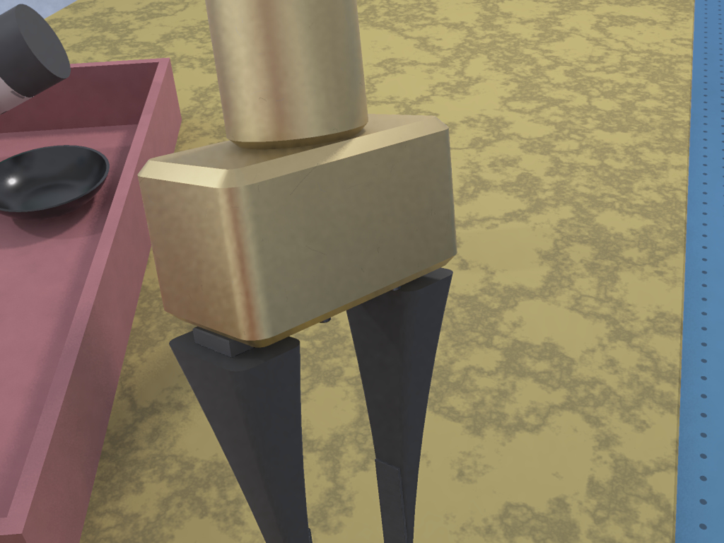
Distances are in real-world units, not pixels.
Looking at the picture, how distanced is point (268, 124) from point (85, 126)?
2.373 ft

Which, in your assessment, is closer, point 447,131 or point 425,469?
point 447,131

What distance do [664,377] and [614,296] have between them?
92mm

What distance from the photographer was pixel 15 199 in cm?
77.3

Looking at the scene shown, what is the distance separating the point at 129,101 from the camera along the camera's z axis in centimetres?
88.5

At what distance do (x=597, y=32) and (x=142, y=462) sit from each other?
853 mm

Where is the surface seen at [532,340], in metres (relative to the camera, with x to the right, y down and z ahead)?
(0.129, 0.052, 0.600)

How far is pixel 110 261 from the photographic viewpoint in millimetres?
583

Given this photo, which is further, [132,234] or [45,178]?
[45,178]

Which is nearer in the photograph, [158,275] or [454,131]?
[158,275]

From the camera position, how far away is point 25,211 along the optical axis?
0.711 metres

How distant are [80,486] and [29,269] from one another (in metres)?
0.272

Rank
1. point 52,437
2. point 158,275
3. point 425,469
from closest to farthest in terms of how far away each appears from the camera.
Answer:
1. point 158,275
2. point 52,437
3. point 425,469

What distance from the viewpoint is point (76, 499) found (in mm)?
474

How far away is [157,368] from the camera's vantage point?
0.591m

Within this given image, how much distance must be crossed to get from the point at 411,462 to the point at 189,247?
0.140 meters

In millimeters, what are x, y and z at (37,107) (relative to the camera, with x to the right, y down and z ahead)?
(-361, -182, 882)

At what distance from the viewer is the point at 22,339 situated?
61.8cm

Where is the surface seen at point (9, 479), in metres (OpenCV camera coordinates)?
(-0.227, 0.134, 0.510)

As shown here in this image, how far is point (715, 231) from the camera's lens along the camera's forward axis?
6.445 feet

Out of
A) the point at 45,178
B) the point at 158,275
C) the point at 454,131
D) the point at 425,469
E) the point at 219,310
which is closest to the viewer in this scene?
the point at 219,310

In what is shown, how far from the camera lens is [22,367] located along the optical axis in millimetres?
593

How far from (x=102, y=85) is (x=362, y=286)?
70.4 centimetres
